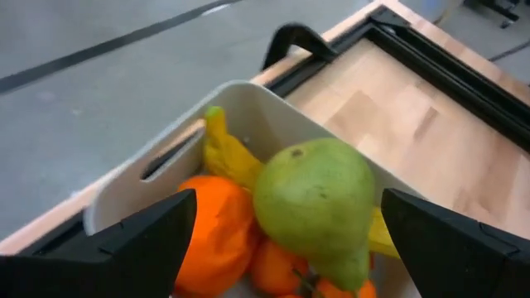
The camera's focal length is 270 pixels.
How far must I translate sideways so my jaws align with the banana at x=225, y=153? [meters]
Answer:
0.040 m to the left
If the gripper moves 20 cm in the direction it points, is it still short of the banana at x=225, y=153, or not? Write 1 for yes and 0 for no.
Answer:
0
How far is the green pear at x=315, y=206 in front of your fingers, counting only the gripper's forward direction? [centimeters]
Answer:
2.5 cm
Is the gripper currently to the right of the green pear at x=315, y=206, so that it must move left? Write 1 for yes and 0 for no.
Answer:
0
